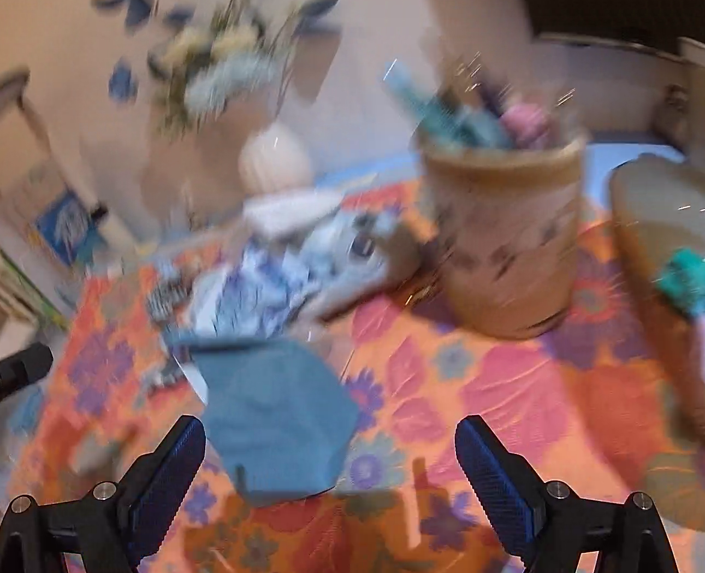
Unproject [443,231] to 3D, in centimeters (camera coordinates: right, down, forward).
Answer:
(5.1, -3.1, 18.2)

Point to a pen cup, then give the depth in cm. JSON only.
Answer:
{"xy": [504, 246], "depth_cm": 15.6}

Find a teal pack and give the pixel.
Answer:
(690,278)

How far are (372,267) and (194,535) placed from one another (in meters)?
0.227

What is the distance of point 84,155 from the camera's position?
17.79 inches

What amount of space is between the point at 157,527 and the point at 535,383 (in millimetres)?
197

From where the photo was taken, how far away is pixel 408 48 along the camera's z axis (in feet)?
1.210

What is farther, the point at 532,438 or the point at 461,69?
the point at 461,69

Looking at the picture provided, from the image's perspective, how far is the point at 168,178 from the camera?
508mm

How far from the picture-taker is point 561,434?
5.75 inches

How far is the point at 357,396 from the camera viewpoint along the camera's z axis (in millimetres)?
208

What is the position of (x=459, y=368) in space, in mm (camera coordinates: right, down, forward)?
(68, 50, 199)

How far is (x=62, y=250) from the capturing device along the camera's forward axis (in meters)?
0.443

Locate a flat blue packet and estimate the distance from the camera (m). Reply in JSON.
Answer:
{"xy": [278, 420], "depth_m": 0.180}

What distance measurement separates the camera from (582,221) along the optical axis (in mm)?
258

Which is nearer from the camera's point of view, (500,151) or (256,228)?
(500,151)

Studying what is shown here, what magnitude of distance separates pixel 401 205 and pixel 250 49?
24.4 cm

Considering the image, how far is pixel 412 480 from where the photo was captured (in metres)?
0.157

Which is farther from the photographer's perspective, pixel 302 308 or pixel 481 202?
pixel 302 308

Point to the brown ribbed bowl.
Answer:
(652,267)

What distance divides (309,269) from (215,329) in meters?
0.086
